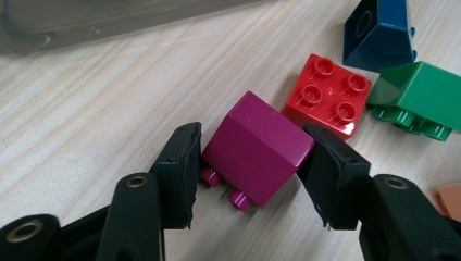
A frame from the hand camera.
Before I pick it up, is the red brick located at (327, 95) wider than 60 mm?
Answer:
No.
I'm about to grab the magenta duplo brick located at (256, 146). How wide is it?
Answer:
29 mm.
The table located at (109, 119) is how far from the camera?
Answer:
116 mm.
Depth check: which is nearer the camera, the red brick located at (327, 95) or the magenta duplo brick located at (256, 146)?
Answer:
The magenta duplo brick.
